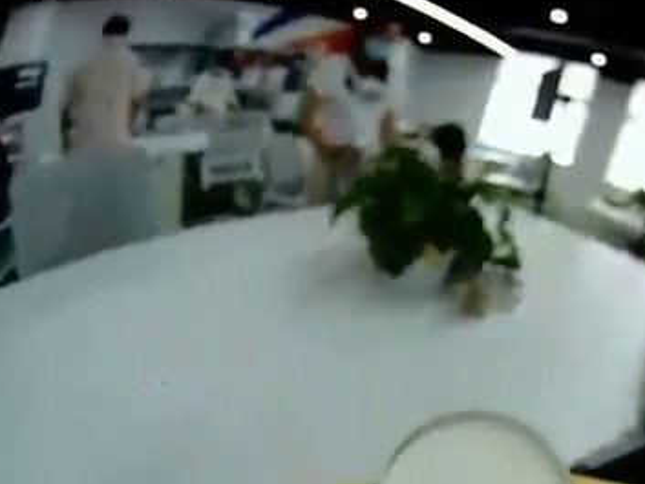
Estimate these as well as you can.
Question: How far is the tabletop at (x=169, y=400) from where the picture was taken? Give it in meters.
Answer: 0.501 m or so.

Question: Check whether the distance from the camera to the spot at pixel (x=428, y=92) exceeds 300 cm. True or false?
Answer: true

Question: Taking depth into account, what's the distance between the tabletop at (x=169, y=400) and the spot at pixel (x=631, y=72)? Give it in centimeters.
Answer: Estimated: 566.2 cm.

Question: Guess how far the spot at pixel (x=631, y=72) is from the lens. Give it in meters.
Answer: Estimated at 3.579 m.

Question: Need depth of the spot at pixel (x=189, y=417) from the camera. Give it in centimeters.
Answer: 47.5 cm from the camera.

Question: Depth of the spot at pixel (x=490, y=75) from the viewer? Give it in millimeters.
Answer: I'd estimate 4977 mm.

